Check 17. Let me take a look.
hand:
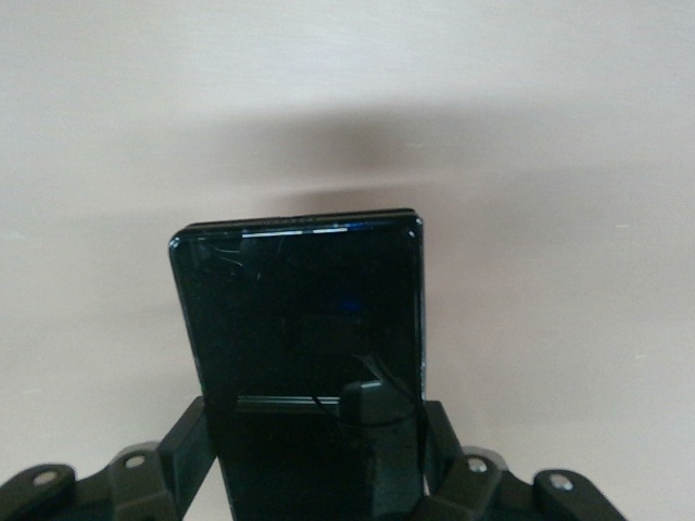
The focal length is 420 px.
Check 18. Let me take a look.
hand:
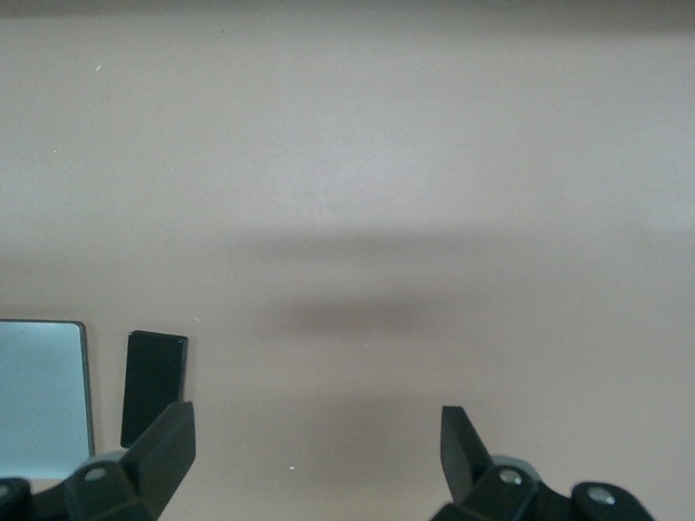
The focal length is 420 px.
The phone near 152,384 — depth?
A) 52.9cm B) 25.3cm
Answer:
A)
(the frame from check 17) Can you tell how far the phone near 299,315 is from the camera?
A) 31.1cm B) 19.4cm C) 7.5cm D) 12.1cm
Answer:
D)
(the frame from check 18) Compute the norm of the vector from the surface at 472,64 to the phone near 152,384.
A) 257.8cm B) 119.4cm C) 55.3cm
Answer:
C)
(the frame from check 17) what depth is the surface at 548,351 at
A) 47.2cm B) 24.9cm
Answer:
B)
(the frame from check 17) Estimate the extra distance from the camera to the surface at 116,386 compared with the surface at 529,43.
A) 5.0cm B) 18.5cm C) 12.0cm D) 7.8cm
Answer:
D)
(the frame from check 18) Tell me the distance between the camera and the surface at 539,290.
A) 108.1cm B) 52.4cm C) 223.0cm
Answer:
B)
